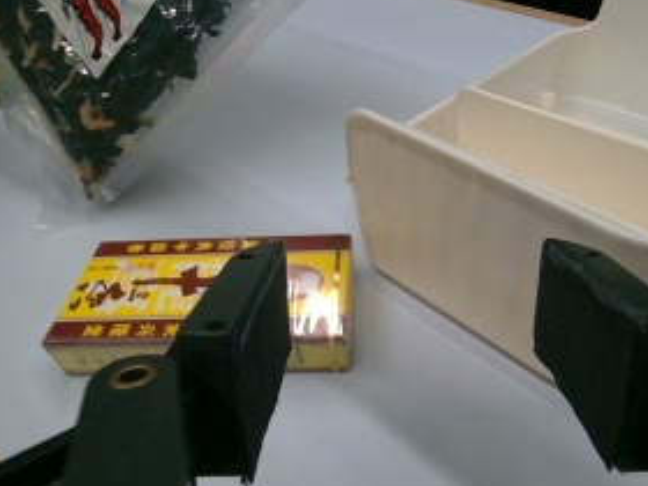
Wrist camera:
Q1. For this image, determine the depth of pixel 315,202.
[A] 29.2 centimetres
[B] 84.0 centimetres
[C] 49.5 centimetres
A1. [A] 29.2 centimetres

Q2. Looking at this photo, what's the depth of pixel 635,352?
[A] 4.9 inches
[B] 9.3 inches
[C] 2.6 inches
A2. [C] 2.6 inches

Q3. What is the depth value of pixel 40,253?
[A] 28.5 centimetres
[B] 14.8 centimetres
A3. [A] 28.5 centimetres

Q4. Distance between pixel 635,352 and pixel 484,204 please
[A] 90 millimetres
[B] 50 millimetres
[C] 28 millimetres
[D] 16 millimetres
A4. [A] 90 millimetres

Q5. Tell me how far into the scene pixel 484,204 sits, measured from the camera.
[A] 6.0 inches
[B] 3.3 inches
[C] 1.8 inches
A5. [A] 6.0 inches

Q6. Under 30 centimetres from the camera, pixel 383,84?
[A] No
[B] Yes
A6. [A] No

